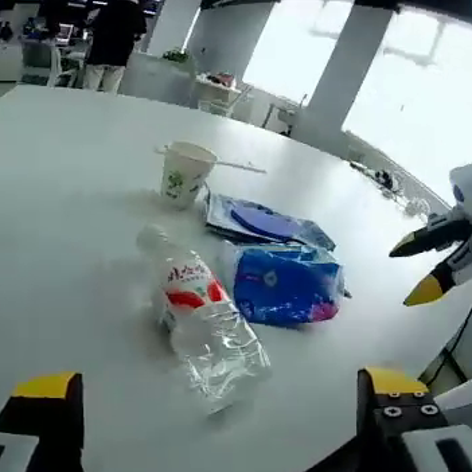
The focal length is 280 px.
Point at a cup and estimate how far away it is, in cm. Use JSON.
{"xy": [188, 164], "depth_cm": 36.1}
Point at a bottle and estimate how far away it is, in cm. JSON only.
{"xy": [221, 352], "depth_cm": 19.5}
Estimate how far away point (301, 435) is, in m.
0.197
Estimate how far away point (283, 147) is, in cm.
108.8
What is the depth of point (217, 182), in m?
0.538
